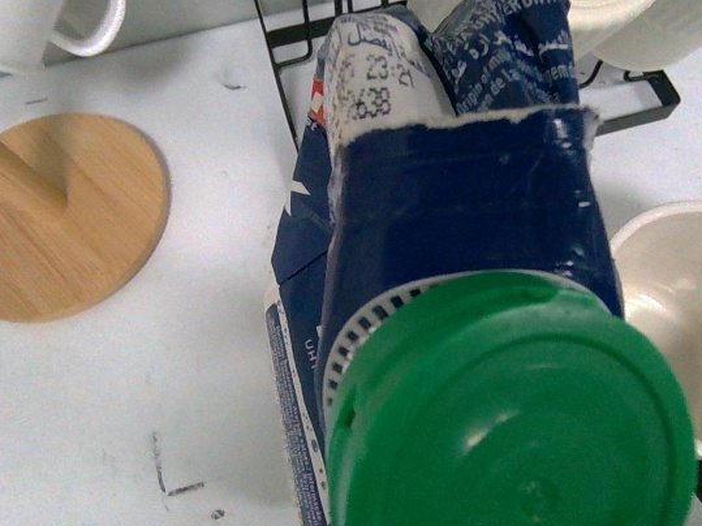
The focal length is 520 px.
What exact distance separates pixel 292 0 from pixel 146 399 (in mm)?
258

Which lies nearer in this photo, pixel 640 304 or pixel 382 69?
pixel 382 69

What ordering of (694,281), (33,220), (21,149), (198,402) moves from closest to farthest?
(694,281) → (198,402) → (33,220) → (21,149)

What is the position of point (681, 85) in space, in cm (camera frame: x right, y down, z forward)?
(20.8, -11.2, 31.4)

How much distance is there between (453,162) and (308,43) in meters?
0.303

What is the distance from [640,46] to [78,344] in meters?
0.304

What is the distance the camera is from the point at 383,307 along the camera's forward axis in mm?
61

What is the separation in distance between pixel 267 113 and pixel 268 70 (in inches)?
1.32

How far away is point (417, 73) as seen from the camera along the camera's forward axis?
6.4cm

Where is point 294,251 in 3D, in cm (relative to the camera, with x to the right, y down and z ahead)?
(-1.4, -0.3, 13.0)

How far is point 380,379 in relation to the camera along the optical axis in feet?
0.181

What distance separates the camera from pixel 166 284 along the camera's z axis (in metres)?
0.283

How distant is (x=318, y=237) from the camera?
0.122 metres

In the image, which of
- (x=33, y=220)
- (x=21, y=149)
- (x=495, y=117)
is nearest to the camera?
(x=495, y=117)

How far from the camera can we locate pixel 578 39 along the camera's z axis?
16.3 cm

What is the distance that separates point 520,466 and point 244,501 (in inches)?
8.48

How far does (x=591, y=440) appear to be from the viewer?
5.5cm

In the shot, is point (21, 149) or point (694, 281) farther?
point (21, 149)

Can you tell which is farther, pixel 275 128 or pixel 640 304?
pixel 275 128

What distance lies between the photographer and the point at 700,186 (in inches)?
11.34

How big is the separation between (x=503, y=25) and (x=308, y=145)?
61mm

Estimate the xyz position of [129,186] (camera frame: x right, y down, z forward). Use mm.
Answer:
(-122, -42, 291)

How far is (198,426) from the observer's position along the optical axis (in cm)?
25.4
